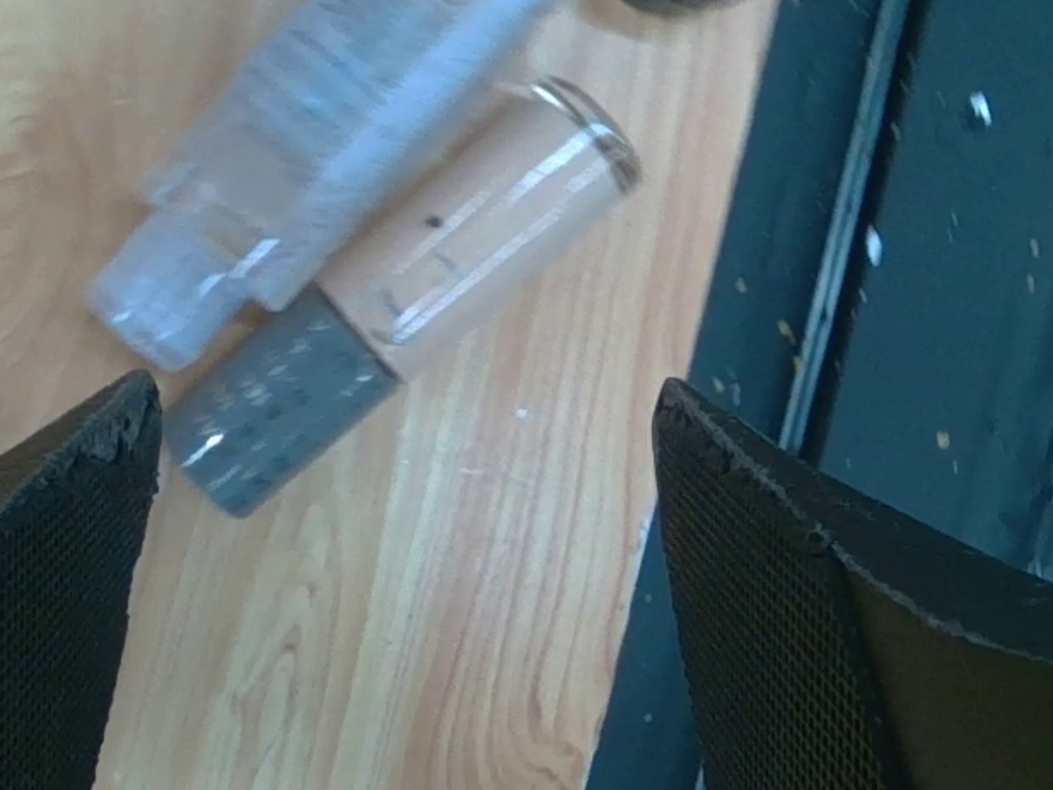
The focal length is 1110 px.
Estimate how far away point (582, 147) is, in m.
0.233
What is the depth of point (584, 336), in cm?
26.8
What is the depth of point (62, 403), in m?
0.253
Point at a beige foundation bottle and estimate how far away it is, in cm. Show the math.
Location: (410, 285)
Edges: (197, 484), (602, 114)
Size in the image = √((602 - 197)² + (484 - 114)²) = 549 px
Real size ≈ 11.5 cm
Distance = focal length · real size / size in the image = 1110 · 11.5 / 549 = 23.3 cm
